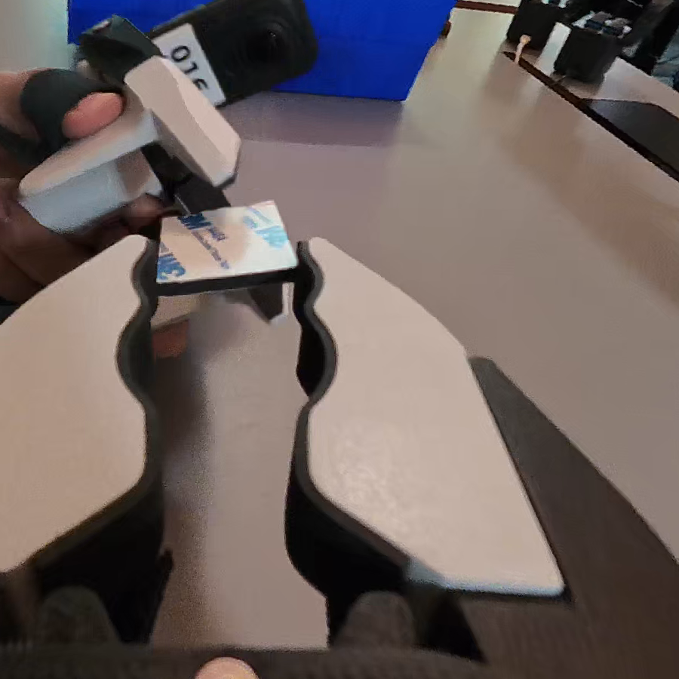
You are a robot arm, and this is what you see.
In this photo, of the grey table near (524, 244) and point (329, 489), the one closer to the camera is point (329, 489).
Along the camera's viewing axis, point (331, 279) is 115 mm out.
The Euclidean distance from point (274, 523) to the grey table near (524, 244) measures 261 mm.
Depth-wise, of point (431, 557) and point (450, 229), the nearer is point (431, 557).
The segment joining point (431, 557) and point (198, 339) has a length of 212 mm.
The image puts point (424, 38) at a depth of 475 mm.
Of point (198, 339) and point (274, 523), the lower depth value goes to point (274, 523).
